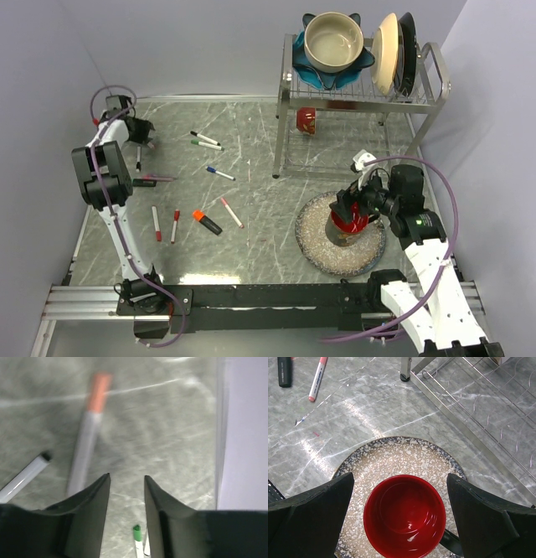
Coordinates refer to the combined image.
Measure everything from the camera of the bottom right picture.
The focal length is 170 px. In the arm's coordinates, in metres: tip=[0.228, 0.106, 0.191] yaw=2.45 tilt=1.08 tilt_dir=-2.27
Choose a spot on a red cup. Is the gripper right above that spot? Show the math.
Red cup: at (404, 518)
Spot straight below the gripper: (402, 484)
Gap right in the image ≈ 0.003 m
Gap up in the image ≈ -0.061 m
Image right, in the arm's axes = (cos(yaw), sin(yaw)) = (cos(2.45), sin(2.45)) = (-0.770, 0.638)
Image up, in the arm's axes = (-sin(yaw), cos(yaw)) = (-0.638, -0.770)
Move = gap right × image right + gap up × image up = 0.003 × (-0.770, 0.638) + (-0.061) × (-0.638, -0.770) = (0.037, 0.049) m
Target = tip + move = (0.228, 0.106) + (0.037, 0.049) = (0.265, 0.155) m
Length of the move = √(0.037² + 0.049²) = 0.061 m
Lined up (within 0.02 m)? 0.061 ≥ 0.02, so no
